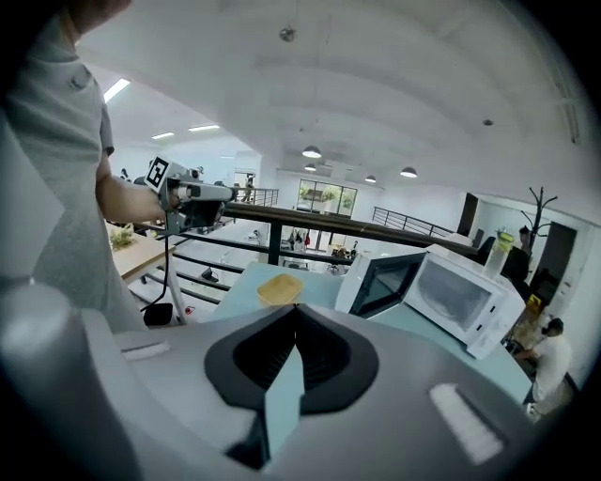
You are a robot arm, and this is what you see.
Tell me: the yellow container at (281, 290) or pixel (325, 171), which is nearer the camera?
Looks like the yellow container at (281, 290).
